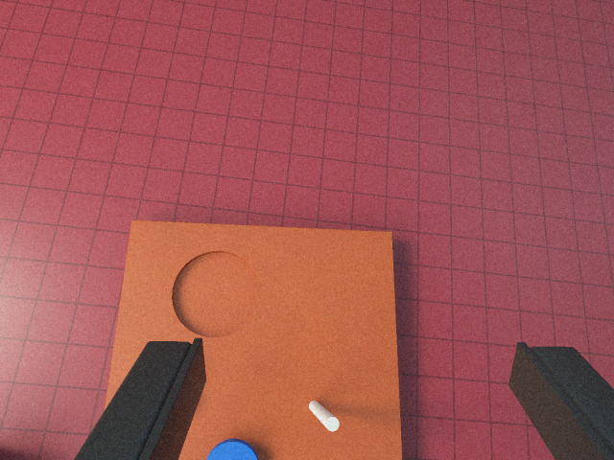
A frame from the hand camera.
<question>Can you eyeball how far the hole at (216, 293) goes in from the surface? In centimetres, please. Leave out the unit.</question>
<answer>0.4</answer>
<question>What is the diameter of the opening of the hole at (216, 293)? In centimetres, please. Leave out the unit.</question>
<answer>5.2</answer>
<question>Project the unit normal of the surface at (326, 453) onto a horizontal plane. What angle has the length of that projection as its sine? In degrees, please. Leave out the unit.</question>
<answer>0</answer>
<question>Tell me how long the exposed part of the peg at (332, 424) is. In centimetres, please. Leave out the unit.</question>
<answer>6.4</answer>
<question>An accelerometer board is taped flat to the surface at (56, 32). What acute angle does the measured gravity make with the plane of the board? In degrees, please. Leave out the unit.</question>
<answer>90</answer>
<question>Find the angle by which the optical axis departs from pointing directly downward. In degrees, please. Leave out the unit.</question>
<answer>18</answer>
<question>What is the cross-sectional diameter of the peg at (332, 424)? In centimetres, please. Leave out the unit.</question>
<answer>0.6</answer>
